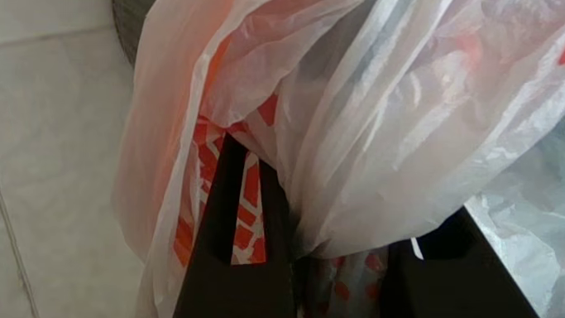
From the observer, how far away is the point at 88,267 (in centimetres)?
42.1

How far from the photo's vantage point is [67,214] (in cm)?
39.8

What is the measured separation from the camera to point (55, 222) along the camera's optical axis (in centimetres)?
39.6

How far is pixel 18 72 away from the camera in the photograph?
1.144ft

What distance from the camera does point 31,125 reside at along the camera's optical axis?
0.364 metres

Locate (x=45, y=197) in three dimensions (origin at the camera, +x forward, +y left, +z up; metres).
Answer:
(0.386, 0.171, -0.027)

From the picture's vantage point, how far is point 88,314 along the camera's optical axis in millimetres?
435

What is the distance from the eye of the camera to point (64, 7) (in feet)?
1.138

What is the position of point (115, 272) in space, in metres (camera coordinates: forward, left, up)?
(0.432, 0.133, -0.089)

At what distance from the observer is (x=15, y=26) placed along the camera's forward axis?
338 mm

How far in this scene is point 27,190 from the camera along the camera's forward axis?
1.243 feet

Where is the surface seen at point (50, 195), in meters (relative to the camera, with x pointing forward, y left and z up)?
(0.387, 0.168, -0.026)
